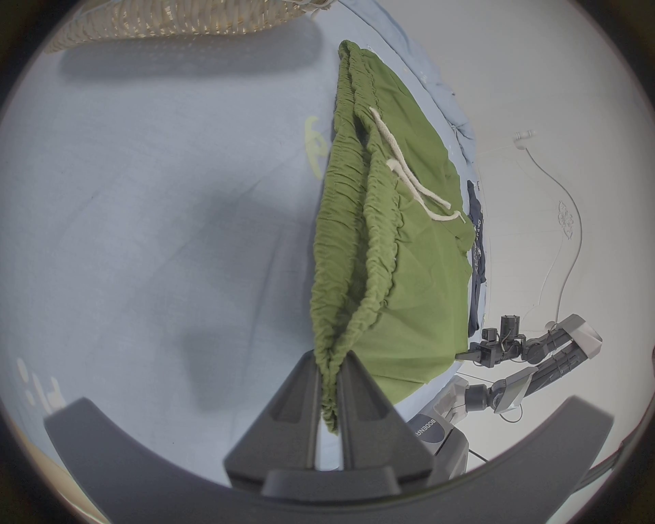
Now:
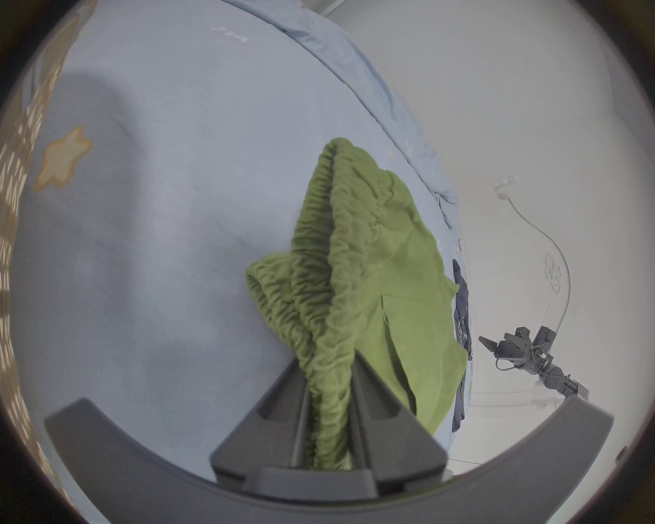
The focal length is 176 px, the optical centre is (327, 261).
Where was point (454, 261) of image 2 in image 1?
[469, 181]
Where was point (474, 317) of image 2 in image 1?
[489, 252]
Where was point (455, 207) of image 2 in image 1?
[472, 143]
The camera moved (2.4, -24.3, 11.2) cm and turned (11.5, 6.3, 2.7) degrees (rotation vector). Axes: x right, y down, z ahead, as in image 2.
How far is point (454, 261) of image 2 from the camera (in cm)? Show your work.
Match in image 1: (469, 181)
Lens distortion: too large to triangulate
Estimated depth ≈ 62.1 cm
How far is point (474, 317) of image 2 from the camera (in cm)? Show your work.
Match in image 1: (489, 252)
Lens distortion: too large to triangulate
Estimated depth ≈ 80.7 cm
